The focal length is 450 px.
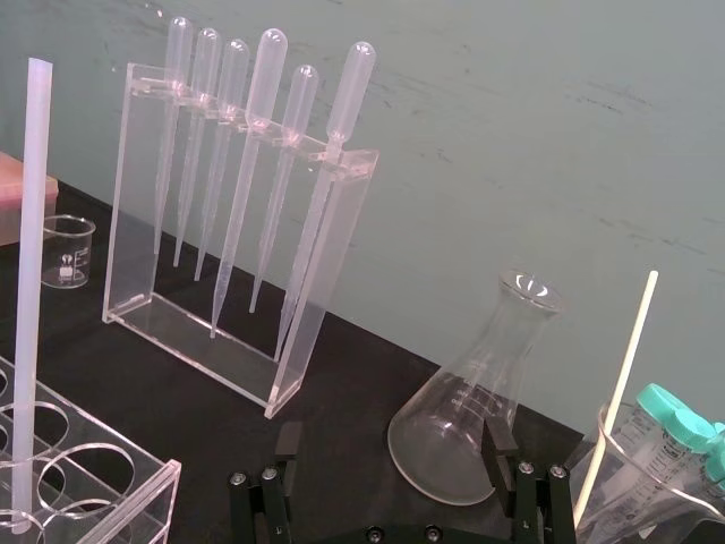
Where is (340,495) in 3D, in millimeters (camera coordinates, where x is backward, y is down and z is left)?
(-275, 134, 16)

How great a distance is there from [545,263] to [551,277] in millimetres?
21

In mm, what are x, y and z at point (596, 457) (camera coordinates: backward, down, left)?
(-268, 108, -139)

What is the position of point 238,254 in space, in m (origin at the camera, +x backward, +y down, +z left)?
(-0.713, -0.040, 0.205)

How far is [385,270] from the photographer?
0.713 meters

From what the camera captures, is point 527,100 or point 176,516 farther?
point 527,100

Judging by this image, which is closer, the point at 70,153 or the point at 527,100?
the point at 527,100

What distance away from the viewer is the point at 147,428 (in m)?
0.271

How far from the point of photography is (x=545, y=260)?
623 millimetres

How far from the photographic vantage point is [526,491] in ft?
0.465

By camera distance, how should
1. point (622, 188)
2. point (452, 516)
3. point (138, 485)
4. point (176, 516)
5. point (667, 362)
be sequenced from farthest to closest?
point (667, 362)
point (622, 188)
point (452, 516)
point (176, 516)
point (138, 485)

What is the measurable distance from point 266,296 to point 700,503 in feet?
1.192

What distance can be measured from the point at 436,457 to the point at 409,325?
0.441 m

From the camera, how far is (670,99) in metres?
0.521

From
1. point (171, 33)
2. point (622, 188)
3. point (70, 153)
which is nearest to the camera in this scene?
point (171, 33)

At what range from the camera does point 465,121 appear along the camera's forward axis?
0.605 m

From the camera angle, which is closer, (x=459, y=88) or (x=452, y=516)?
(x=452, y=516)

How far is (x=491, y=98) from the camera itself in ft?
1.918

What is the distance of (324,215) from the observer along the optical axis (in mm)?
253

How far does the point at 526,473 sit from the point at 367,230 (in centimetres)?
57.8

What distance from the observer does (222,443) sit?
0.918 feet

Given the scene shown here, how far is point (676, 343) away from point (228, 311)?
580mm

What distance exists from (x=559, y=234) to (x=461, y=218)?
5.27 inches
